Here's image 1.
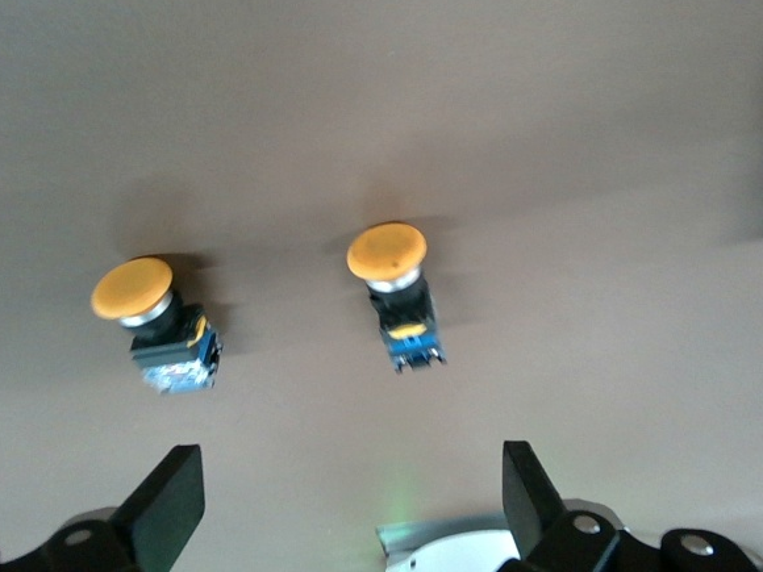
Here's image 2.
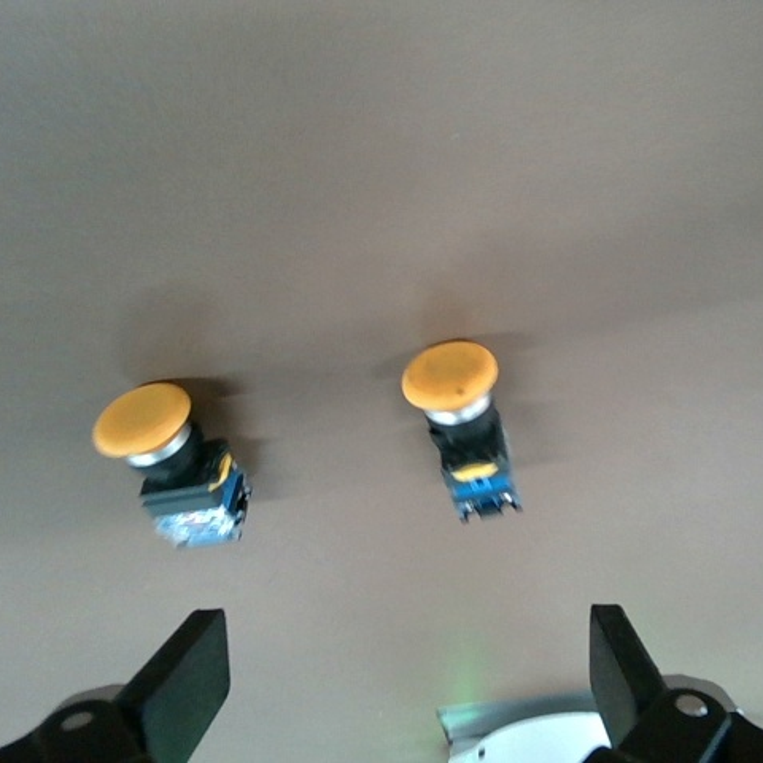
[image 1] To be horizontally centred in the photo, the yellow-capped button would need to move right.
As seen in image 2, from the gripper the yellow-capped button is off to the left.
